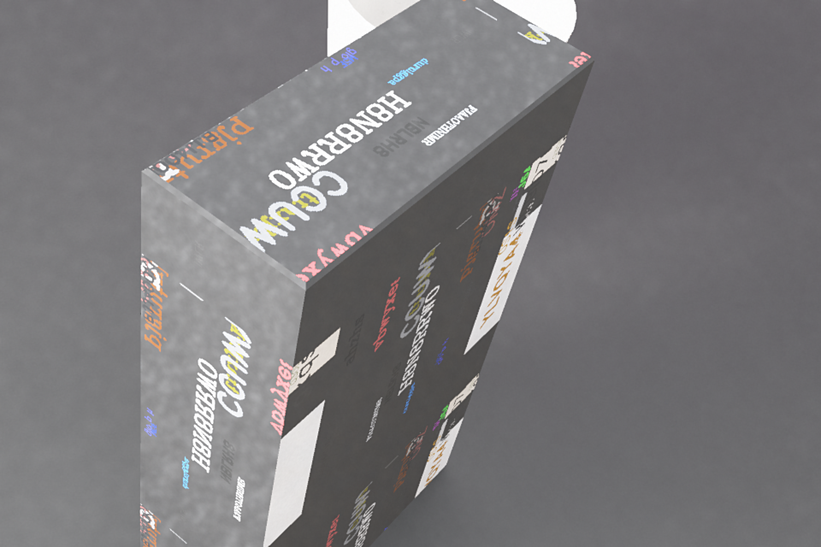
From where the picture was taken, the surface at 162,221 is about eight inches away.
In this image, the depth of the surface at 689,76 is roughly twenty-one inches.
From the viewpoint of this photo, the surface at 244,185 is eight inches away.
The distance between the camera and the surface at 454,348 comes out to eleven inches.
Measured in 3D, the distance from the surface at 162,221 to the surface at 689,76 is fifteen inches.
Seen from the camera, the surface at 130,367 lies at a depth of fourteen inches.
